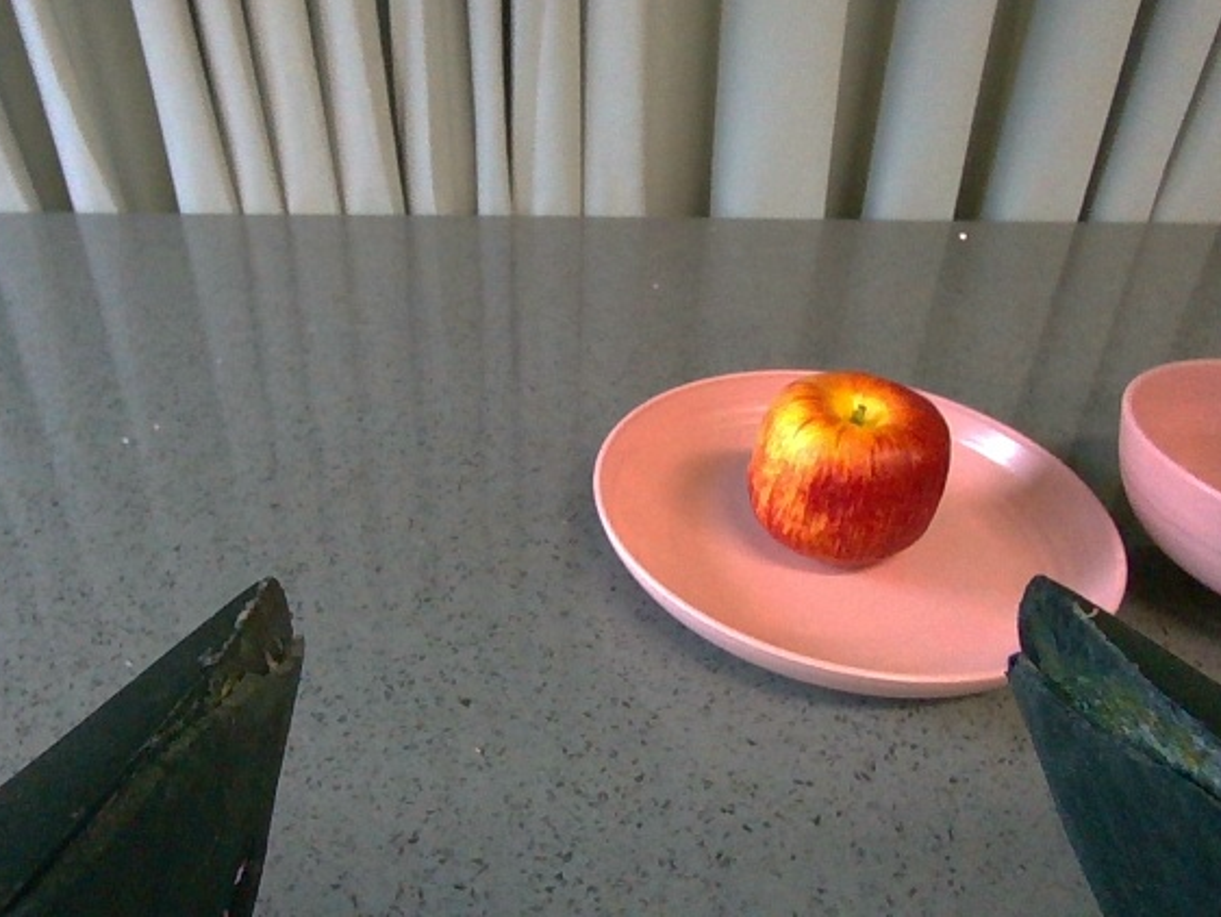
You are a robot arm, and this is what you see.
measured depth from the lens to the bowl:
0.365m.
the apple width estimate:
0.067m.
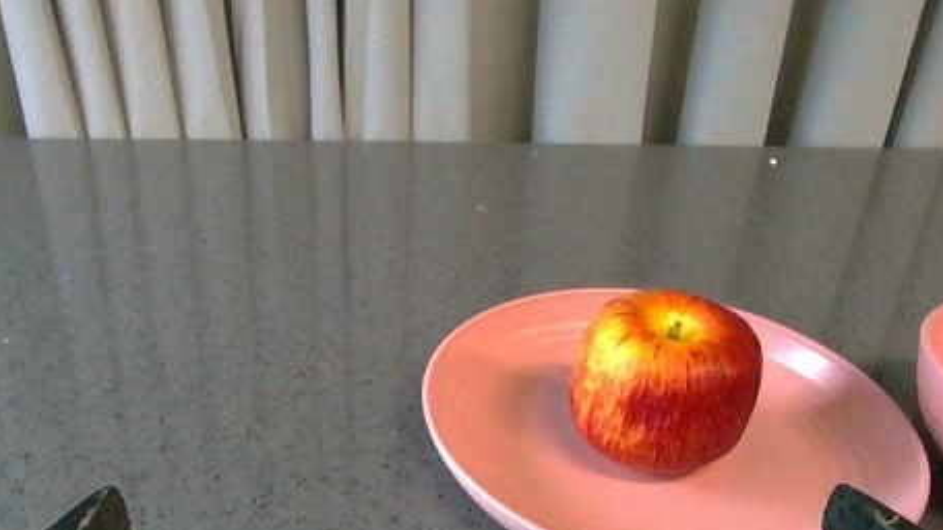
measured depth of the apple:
0.295m.
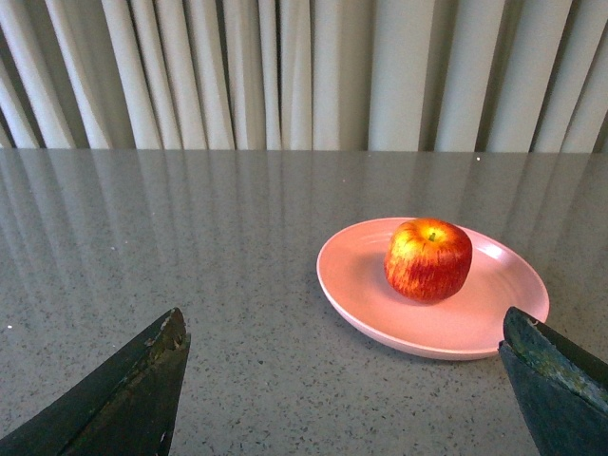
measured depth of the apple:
0.296m.
